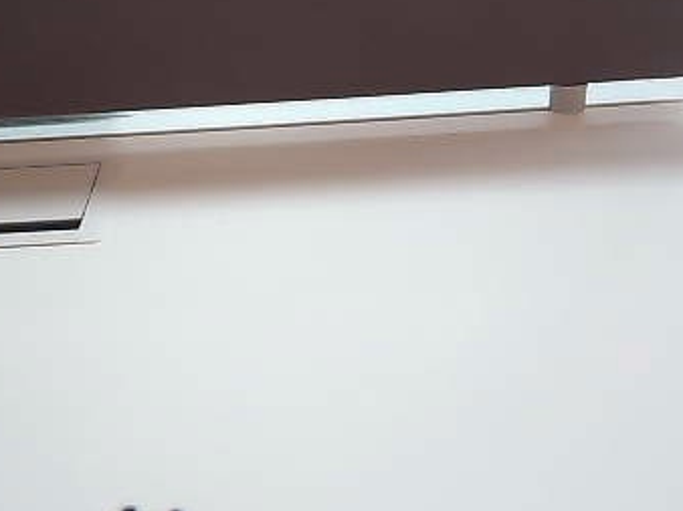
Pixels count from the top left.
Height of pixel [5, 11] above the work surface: 10 centimetres
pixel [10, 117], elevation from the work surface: 2 centimetres
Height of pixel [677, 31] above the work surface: 5 centimetres
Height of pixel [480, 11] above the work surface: 8 centimetres
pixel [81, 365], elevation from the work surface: 0 centimetres
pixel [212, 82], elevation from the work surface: 4 centimetres
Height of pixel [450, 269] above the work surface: 0 centimetres
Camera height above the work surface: 24 centimetres
